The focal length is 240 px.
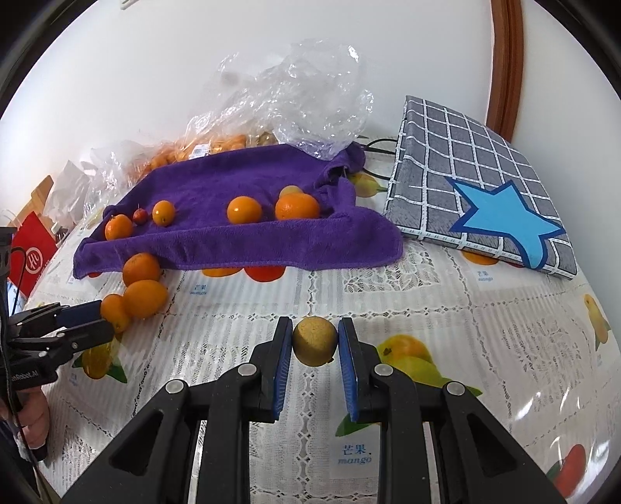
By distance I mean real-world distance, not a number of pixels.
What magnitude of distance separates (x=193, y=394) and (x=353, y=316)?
0.117 m

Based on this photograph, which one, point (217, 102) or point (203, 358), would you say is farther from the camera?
point (217, 102)

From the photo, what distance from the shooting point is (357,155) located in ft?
0.985

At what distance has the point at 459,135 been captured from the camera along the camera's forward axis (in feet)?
0.924

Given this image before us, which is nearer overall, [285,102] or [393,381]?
[393,381]

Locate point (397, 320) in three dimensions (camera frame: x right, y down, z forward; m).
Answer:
(0.057, 0.039, 0.155)

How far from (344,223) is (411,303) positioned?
7.7 cm

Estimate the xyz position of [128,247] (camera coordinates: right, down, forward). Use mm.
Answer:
(-191, -17, 191)

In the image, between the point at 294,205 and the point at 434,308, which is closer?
the point at 434,308

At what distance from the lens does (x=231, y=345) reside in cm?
15.1

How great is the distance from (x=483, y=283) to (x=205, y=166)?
15.81 inches

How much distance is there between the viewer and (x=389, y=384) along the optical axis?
6.9cm

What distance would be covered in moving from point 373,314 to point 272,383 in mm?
103

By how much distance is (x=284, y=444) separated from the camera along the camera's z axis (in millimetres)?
101

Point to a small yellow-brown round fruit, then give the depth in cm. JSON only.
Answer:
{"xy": [314, 339], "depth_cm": 10.7}

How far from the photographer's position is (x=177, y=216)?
267mm

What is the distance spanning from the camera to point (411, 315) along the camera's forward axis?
15.6 cm

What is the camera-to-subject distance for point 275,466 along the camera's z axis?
0.092 meters
